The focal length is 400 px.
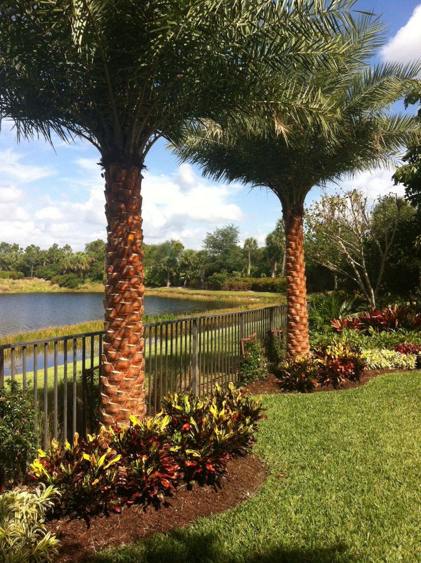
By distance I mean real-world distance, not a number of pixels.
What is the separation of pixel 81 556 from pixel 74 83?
4720 mm

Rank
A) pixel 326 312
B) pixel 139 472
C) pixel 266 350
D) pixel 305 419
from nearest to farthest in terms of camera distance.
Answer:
pixel 139 472 < pixel 305 419 < pixel 266 350 < pixel 326 312

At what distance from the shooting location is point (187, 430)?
3.92 metres

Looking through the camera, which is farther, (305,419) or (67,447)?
(305,419)

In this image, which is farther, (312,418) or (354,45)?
(354,45)

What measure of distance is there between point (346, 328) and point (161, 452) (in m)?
9.21

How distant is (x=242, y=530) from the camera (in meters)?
3.13

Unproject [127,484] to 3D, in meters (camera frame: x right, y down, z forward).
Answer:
(-0.71, 1.74, 3.40)

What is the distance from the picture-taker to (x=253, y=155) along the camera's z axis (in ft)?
28.6

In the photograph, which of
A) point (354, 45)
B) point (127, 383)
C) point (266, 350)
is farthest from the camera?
point (266, 350)

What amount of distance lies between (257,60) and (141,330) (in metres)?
3.48

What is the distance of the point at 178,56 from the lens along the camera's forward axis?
443 cm

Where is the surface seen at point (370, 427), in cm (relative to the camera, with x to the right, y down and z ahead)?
(225, 206, 559)

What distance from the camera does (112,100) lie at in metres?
4.44

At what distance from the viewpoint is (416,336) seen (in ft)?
33.9

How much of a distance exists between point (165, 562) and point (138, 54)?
15.3ft

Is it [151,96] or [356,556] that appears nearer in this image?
[356,556]

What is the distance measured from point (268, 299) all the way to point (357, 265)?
2165cm

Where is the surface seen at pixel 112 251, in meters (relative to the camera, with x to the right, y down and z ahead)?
(-1.13, -0.35, 4.61)

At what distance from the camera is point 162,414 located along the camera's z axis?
14.4ft

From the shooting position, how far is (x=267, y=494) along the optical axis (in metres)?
3.73

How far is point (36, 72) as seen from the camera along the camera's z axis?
4.54 meters

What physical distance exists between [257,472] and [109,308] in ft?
7.93
